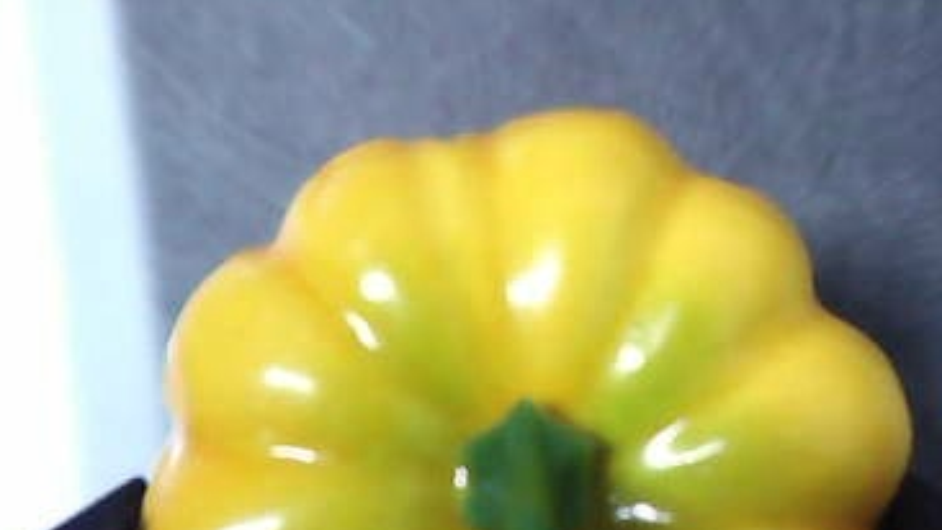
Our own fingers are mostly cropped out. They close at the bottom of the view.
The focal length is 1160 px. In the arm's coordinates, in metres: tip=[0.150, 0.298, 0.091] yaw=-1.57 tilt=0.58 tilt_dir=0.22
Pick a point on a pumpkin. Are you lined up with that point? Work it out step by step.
Pumpkin: at (531, 369)
Going straight down, the gripper lands at: (521, 513)
Offset right in the picture ≈ 0.003 m
Offset up in the picture ≈ 0.014 m
Picture right, in the arm's axes = (cos(yaw), sin(yaw)) = (cos(-1.57), sin(-1.57)) = (0.001, -1.000)
Picture up, in the arm's axes = (-sin(yaw), cos(yaw)) = (1.000, 0.001)
Move = offset right * picture right + offset up * picture up = 0.003 * (0.001, -1.000) + 0.014 * (1.000, 0.001) = (0.014, -0.003) m
Target = tip + move = (0.150, 0.298) + (0.014, -0.003) = (0.164, 0.295) m
Length of the move = sqrt(0.014^2 + (-0.003)^2) = 0.014 m
Lined up (within 0.02 m)? 0.014 < 0.02, so yes
